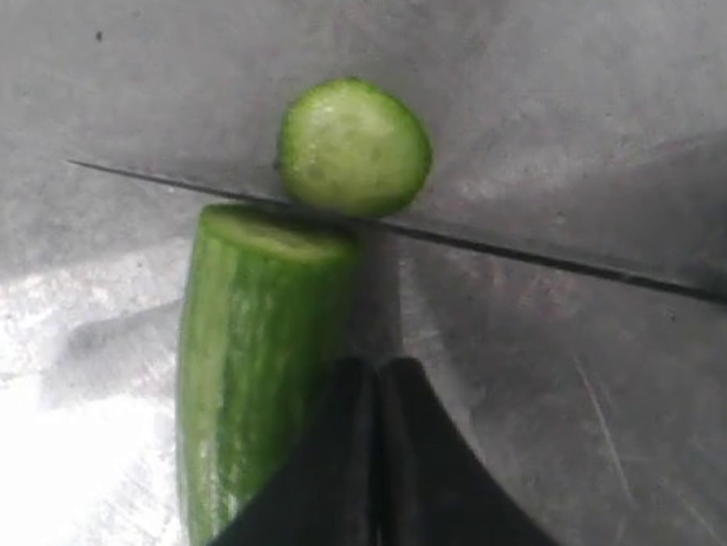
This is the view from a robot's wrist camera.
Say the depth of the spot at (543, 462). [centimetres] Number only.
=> 13.9
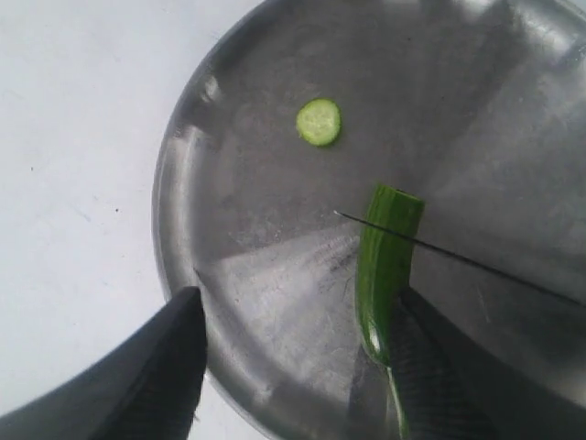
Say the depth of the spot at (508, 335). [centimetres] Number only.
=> 21.9
